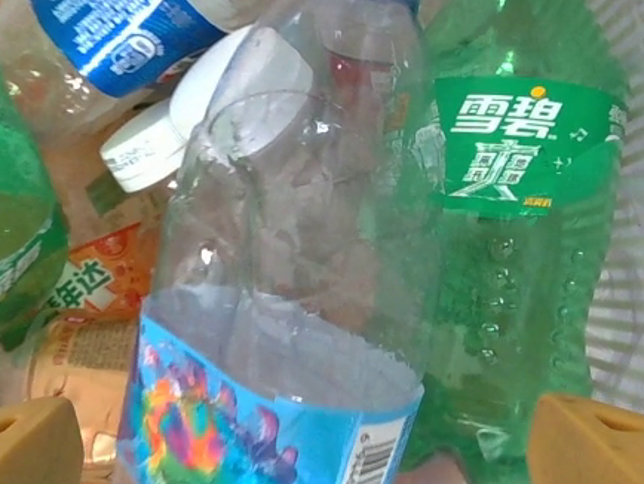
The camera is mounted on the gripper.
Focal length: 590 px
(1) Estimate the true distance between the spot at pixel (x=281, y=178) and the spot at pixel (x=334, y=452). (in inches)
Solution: The distance is about 2.3 inches.
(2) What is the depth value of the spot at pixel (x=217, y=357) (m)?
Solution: 0.120 metres.
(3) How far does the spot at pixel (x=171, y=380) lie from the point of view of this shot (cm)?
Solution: The depth is 12.2 centimetres.
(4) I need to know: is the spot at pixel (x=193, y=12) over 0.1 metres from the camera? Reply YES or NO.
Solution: YES
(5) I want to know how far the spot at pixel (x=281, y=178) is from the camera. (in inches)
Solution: 5.1 inches.
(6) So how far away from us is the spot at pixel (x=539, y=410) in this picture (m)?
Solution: Around 0.092 metres.
